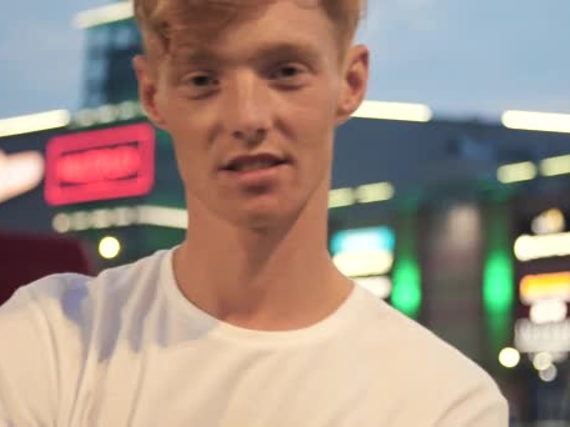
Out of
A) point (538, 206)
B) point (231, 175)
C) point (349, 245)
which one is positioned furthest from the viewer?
point (349, 245)

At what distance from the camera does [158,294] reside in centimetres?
121

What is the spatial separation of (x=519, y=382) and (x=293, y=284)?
17.5m

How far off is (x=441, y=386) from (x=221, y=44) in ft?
1.38

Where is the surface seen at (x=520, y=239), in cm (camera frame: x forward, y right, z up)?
(1796, 371, -40)

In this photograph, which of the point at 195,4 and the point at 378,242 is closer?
the point at 195,4

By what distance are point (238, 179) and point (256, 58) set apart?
0.39 ft

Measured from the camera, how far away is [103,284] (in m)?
1.23

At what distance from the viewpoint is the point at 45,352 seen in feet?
3.74

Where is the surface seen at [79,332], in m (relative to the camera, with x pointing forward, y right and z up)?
(1.17, -0.21, -0.12)

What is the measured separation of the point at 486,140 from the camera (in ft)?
79.4

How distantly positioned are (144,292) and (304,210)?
0.64ft

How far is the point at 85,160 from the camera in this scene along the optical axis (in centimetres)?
2592

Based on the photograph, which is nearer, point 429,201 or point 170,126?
point 170,126

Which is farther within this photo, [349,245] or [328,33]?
[349,245]

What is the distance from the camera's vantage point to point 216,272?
3.88ft

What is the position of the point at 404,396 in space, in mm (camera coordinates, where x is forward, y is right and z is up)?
(1168, 122, -187)

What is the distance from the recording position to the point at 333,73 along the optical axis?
116 centimetres

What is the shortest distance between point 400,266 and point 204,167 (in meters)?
19.4

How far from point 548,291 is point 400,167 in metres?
7.68

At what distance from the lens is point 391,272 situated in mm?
20435

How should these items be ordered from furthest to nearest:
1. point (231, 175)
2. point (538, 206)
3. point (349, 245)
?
point (349, 245)
point (538, 206)
point (231, 175)

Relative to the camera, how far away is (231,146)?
1.08 meters
